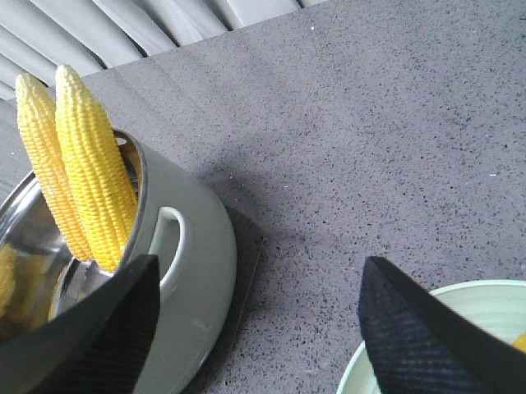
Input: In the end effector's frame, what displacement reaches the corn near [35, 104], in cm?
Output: My fingers reach the corn near [35, 104] once I move 18.6cm left, 1.1cm up and 24.4cm forward.
